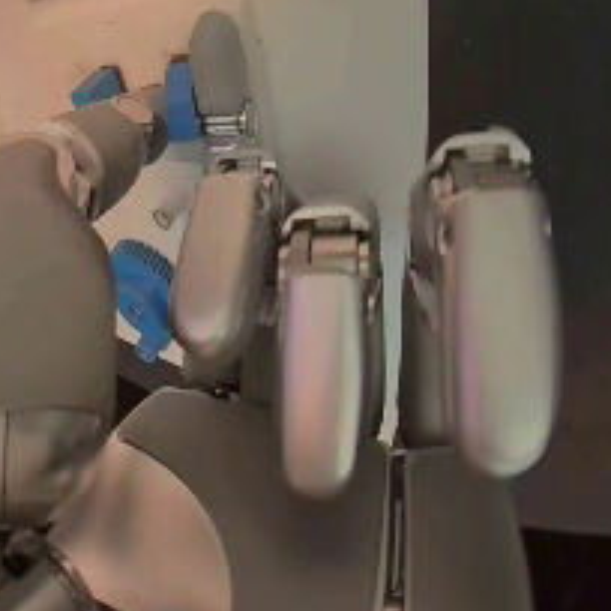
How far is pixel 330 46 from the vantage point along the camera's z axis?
0.12 meters

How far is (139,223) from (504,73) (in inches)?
7.03

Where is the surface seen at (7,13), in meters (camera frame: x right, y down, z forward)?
(-0.137, -0.106, 0.134)

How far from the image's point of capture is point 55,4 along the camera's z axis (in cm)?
12.5

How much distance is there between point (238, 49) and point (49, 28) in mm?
94

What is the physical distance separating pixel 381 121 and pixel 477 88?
0.03 m

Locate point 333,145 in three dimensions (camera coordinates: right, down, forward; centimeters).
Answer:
(1.1, -4.4, 14.0)

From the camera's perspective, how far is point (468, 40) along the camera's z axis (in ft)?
0.35

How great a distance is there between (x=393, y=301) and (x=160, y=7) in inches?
5.12

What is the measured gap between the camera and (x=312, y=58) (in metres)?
0.12

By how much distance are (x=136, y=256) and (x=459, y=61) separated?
174 millimetres

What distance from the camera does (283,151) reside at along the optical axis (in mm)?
147

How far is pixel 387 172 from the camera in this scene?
0.14m

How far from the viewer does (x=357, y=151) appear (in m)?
0.14

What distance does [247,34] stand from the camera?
116 mm

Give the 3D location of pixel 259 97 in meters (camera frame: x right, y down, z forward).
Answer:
(-0.015, -0.057, 0.134)

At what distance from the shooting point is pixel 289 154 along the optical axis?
147 millimetres
